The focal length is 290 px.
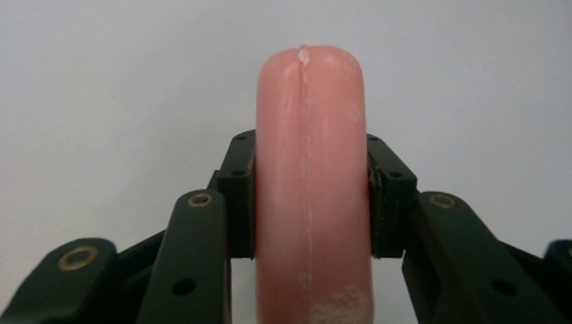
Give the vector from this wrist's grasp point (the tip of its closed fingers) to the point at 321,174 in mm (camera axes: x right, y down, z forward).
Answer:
(5, 8, -30)

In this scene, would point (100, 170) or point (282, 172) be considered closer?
point (282, 172)

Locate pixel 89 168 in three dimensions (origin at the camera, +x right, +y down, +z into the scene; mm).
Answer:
(-104, 3, 154)

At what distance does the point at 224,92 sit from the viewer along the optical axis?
0.167 meters

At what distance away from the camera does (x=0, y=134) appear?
15.7 centimetres

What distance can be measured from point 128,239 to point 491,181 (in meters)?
0.194

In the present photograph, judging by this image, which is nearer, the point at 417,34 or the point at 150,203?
the point at 150,203

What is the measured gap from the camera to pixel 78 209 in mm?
149

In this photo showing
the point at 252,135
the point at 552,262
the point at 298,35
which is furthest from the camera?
the point at 298,35

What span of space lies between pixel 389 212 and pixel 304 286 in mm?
30

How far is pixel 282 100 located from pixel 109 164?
0.119 meters

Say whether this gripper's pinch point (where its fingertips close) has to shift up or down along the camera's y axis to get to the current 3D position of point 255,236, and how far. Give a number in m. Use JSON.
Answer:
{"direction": "down", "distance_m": 0.026}

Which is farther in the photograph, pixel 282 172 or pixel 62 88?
pixel 62 88

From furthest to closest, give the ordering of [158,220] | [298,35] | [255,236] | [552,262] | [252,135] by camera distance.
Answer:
[298,35]
[158,220]
[252,135]
[255,236]
[552,262]

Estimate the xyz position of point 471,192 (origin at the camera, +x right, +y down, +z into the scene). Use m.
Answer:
(0.100, 0.016, 0.157)

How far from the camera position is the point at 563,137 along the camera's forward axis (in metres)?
0.166

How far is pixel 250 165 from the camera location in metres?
0.086

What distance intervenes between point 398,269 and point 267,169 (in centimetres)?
10.3

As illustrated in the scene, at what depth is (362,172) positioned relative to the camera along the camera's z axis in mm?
82

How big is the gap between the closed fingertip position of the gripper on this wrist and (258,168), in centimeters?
2.5

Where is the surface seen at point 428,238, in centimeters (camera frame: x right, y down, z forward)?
(3.2, 1.7, 6.6)

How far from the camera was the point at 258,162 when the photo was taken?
87 mm

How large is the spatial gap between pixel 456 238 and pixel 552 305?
18mm

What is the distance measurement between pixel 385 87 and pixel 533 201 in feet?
0.332

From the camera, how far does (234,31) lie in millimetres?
176

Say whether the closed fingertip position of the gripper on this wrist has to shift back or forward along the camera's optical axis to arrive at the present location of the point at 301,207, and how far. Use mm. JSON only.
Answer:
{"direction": "back", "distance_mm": 31}

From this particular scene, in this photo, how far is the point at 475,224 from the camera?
0.066 m
